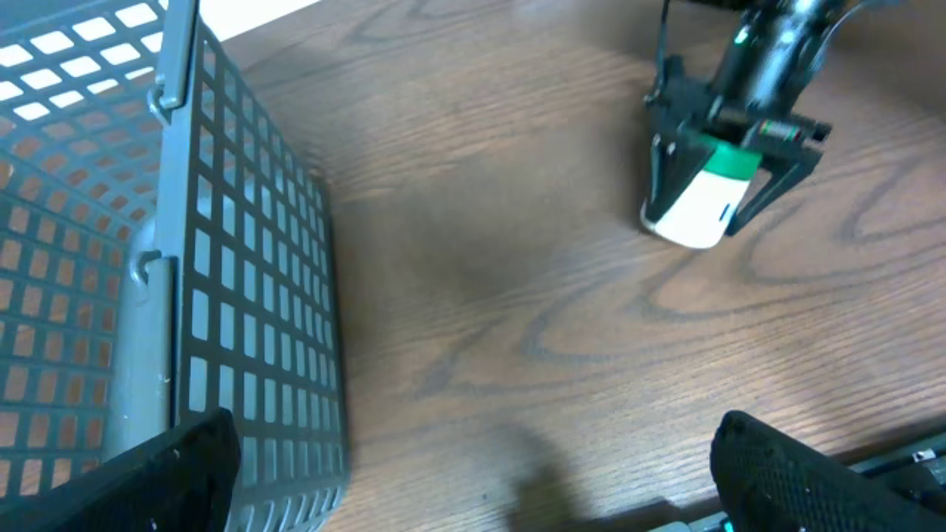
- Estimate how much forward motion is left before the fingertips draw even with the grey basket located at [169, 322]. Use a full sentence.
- The gripper's remaining advance to be level with the grey basket located at [169, 322] is 10 centimeters.
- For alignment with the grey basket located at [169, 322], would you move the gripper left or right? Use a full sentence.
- The side of the gripper that the grey basket located at [169, 322] is on is the left.
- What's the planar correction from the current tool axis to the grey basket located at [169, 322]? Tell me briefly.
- Shift 13 centimeters to the left and 4 centimeters down.
